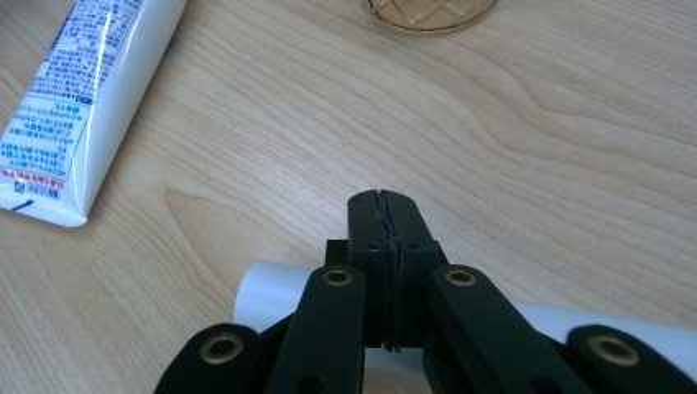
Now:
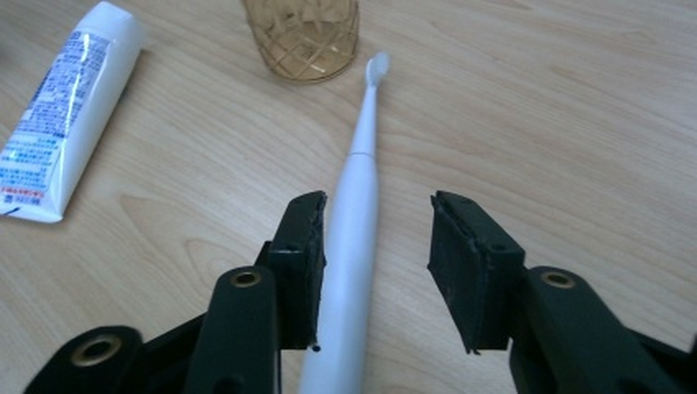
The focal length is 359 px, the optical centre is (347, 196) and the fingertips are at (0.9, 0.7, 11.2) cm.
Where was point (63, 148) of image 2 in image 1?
[89, 119]
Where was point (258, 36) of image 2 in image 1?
out of view
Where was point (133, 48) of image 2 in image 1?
out of view
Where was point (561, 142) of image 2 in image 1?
out of view
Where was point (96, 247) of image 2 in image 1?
[132, 265]
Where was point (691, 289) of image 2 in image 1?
out of view
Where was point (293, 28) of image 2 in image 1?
out of view
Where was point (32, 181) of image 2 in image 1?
[48, 164]
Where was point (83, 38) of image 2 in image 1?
out of view
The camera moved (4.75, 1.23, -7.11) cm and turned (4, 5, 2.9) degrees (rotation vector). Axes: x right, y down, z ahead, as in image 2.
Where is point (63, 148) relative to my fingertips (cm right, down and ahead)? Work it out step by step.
In image 1: (89, 119)
Lens distortion: small, but the shift is too small to rely on once the turn is undone
Depth: about 21.0 cm
Right of the camera: about -16.9 cm
Down from the camera: about -2.8 cm
Offset = (right, down, depth) - fingertips = (-16.9, -2.8, 21.0) - (0.9, 0.7, 11.2) = (-17.8, -3.5, 9.8) cm
If I closed now, would that point be between the fingertips? no
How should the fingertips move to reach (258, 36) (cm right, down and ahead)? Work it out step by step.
In image 1: out of view, so can't triangulate
Depth: about 22.6 cm
Right of the camera = (x - centre x) * depth / focal length = (258 - 347) * 22.6 / 359 = -5.6 cm
Down from the camera = (y - centre y) * depth / focal length = (36 - 196) * 22.6 / 359 = -10.1 cm
Offset = (right, down, depth) - fingertips = (-5.6, -10.1, 22.6) - (0.9, 0.7, 11.2) = (-6.5, -10.8, 11.4) cm
If I closed now, would that point be between the fingertips? no
